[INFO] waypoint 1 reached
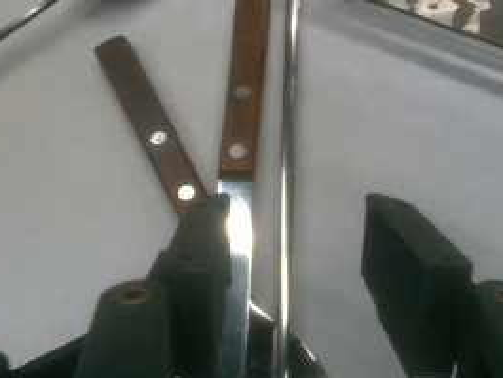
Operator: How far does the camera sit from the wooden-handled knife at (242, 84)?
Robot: 16.7 cm.
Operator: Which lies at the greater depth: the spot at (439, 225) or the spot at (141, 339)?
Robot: The spot at (439, 225).
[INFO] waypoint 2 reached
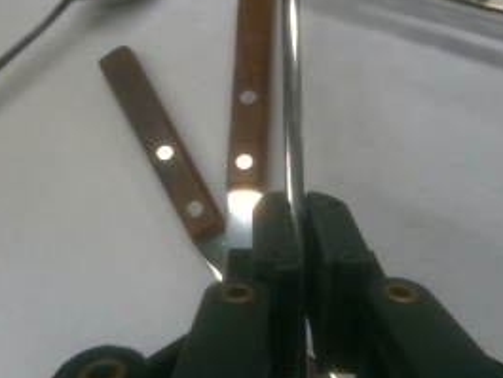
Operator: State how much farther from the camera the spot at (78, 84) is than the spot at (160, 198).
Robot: 3.0 cm.
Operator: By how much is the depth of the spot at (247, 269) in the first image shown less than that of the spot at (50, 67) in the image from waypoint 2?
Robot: 6.0 cm.
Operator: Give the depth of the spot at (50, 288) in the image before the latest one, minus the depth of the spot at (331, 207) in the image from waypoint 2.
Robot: 5.4 cm.
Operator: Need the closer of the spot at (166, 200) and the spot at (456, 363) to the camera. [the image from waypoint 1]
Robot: The spot at (456, 363).
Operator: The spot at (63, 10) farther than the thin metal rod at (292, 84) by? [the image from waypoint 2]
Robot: 4.2 cm.
